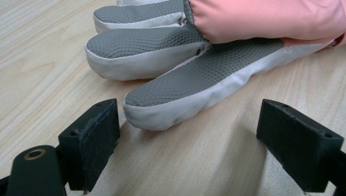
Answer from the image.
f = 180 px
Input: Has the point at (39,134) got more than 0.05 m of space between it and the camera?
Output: Yes
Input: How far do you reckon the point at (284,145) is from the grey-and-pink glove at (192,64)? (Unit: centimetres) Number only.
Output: 5.9
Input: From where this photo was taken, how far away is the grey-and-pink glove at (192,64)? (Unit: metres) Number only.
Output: 0.101
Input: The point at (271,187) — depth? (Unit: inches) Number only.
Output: 3.6
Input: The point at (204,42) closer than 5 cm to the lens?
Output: No
